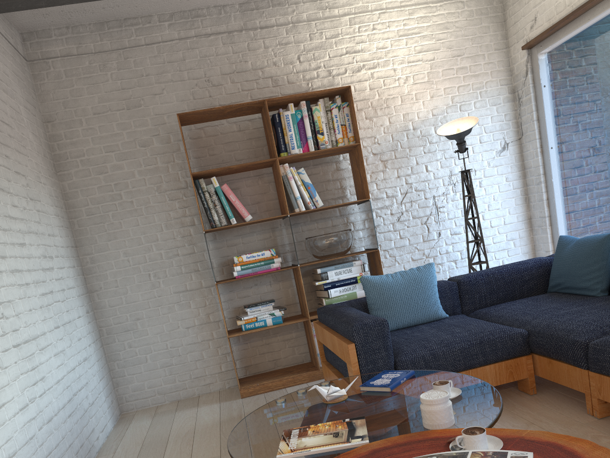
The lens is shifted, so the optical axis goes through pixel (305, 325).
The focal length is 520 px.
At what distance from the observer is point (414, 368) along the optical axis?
282 centimetres

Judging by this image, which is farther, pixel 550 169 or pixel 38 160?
pixel 550 169

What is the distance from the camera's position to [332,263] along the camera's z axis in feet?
14.8

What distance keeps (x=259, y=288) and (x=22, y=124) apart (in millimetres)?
2052

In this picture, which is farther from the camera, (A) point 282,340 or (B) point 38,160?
(A) point 282,340

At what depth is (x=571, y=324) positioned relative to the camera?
2713 mm

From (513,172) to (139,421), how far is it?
386cm

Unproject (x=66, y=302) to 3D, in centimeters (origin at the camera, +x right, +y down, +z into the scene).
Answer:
(-163, -16, 355)

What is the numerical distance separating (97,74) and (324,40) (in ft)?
5.99

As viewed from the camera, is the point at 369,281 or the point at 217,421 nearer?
the point at 369,281

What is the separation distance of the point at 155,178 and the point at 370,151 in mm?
1806

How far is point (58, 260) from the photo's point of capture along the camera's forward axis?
3.58 metres

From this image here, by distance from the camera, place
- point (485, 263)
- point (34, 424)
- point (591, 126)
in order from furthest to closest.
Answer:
point (485, 263) > point (591, 126) > point (34, 424)

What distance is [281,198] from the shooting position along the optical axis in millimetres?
4105

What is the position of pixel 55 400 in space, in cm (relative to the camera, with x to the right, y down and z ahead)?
(-141, 42, 294)

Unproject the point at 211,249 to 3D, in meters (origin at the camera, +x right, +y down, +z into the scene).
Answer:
(-0.78, -0.63, 4.32)

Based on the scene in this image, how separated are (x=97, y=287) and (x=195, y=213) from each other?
99 centimetres

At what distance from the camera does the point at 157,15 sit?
403cm

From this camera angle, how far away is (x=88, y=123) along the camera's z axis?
4.04 m

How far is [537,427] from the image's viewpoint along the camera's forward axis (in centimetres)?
256

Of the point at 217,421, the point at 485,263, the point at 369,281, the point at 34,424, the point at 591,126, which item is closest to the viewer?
the point at 34,424

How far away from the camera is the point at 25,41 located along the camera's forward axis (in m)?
3.90

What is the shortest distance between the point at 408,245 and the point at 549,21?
1977mm
